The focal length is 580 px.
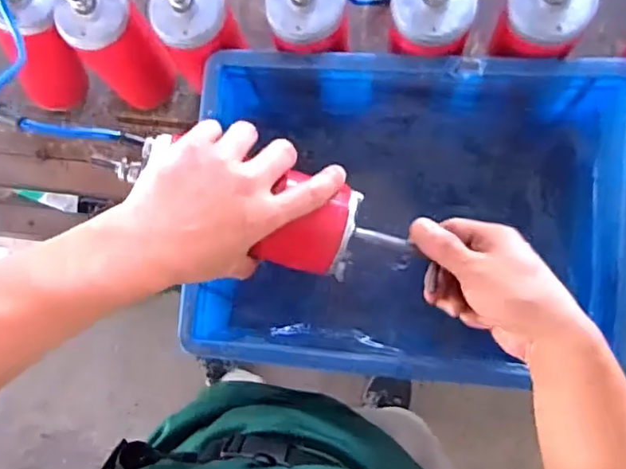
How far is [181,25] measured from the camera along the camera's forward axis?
56.5cm

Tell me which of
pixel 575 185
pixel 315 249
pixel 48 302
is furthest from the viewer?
pixel 575 185

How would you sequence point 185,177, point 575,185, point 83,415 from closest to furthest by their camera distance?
point 185,177
point 575,185
point 83,415

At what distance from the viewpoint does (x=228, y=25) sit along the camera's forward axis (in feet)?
2.003

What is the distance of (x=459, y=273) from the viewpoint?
1.523ft

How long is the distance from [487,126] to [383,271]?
178mm

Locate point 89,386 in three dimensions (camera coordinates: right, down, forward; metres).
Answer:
(-0.580, 0.394, 1.440)

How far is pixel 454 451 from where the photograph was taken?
1390 mm

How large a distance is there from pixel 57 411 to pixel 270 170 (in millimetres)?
1260

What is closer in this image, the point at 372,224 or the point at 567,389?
the point at 567,389

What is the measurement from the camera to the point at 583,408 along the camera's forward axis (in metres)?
0.408

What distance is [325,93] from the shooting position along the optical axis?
59.7 cm

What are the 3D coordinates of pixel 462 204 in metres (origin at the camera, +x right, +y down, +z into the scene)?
(0.154, -0.029, 0.621)

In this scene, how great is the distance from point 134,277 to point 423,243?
229mm

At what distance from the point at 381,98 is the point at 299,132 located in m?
0.092

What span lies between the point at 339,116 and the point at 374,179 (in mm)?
74

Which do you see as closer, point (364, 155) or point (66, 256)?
point (66, 256)

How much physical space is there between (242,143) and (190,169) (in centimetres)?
5.3

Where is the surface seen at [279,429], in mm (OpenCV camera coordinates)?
(-30, 172, 494)

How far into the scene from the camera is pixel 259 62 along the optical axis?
579 mm

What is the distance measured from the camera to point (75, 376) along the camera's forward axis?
1432mm

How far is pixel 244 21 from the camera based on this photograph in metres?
0.775

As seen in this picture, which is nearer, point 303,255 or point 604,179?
point 303,255
